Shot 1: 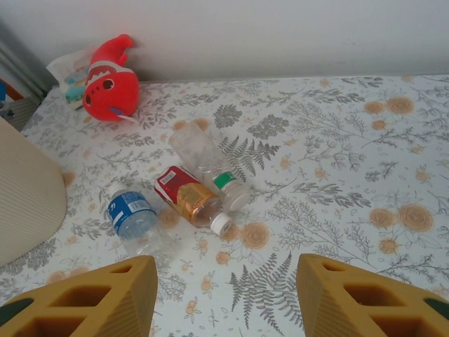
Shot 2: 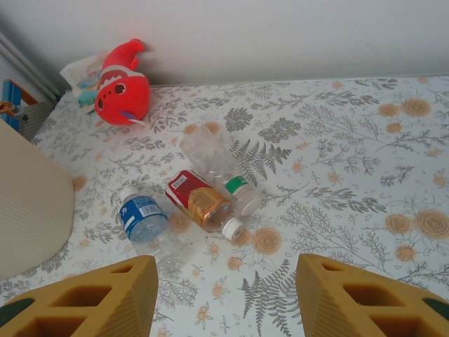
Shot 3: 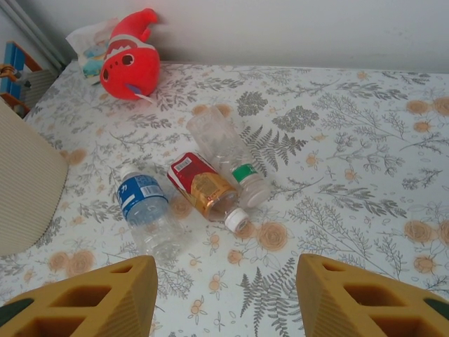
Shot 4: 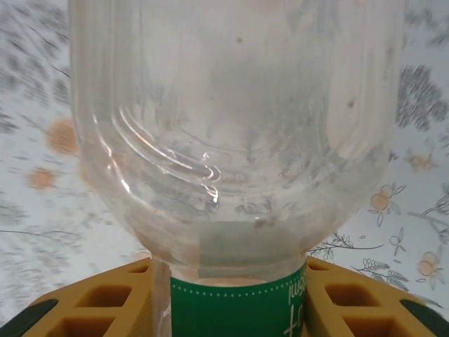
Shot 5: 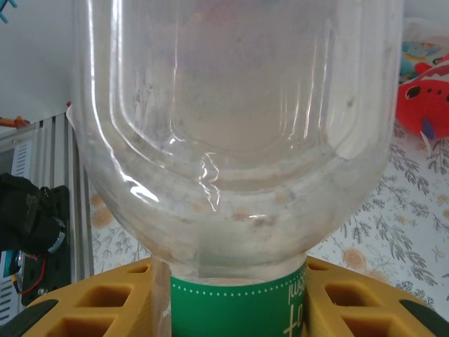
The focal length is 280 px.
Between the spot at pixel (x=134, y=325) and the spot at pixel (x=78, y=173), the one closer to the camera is the spot at pixel (x=134, y=325).
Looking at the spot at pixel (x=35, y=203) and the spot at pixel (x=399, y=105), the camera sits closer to the spot at pixel (x=35, y=203).
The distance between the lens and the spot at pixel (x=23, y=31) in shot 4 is 231 millimeters.
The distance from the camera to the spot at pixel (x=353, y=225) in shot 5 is 415 millimeters.
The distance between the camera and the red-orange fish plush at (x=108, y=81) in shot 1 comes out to 553 millimeters.
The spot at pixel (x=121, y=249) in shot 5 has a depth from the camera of 444 millimeters.
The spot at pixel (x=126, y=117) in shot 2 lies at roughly 571 millimeters from the camera.
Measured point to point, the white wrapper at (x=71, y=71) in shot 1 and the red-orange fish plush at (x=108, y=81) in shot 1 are 168 millimeters apart.
